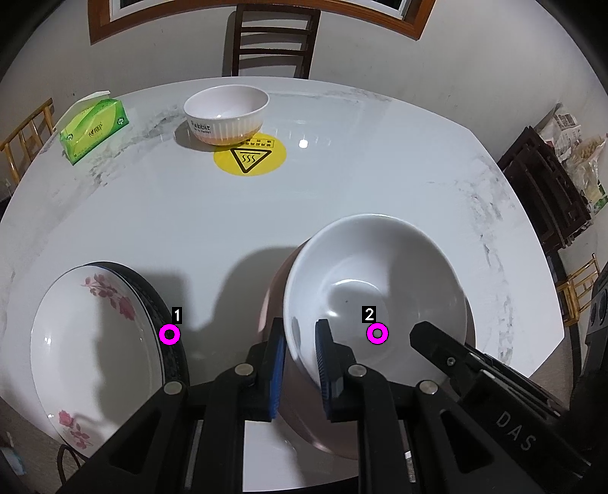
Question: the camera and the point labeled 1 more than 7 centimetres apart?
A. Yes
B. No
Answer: A

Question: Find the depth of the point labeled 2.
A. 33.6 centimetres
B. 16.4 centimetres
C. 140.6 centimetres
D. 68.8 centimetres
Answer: B

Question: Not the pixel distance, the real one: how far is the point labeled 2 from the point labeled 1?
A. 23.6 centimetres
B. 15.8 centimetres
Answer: B

